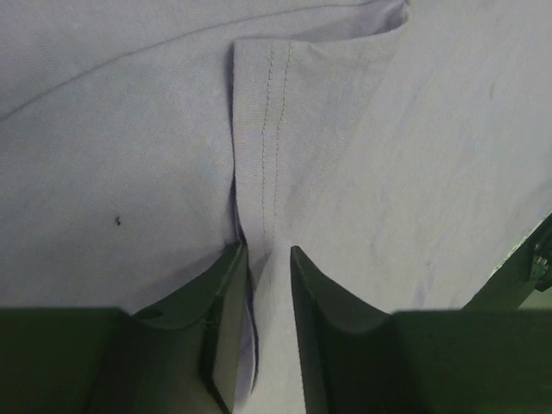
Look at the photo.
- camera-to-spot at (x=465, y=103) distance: 21.7 cm
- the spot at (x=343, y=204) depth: 18.8 cm
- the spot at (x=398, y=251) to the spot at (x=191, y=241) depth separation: 9.3 cm
